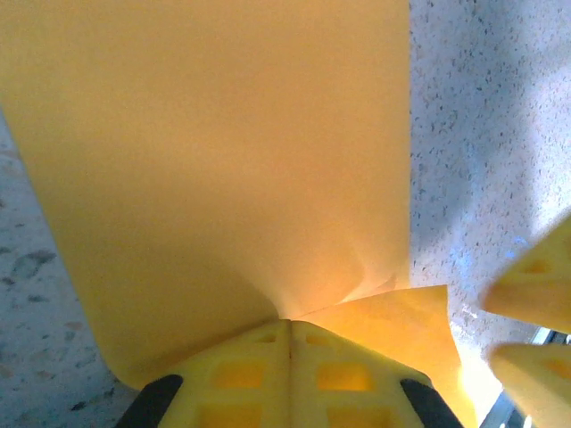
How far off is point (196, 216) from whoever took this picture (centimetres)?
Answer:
7.2 cm or so.
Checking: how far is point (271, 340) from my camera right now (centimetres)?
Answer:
8.0 cm or so.
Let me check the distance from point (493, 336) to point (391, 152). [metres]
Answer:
Best guess: 0.177 m.
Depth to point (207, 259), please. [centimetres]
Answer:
It's about 7.6 cm away.
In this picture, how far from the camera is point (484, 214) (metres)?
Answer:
It's roughly 0.177 m from the lens.
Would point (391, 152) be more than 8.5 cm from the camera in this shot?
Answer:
yes
